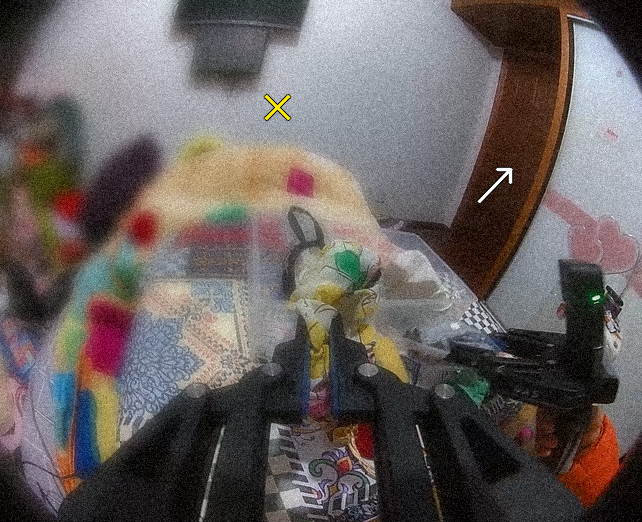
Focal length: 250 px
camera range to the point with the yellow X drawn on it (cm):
124.6
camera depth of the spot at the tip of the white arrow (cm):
147.7
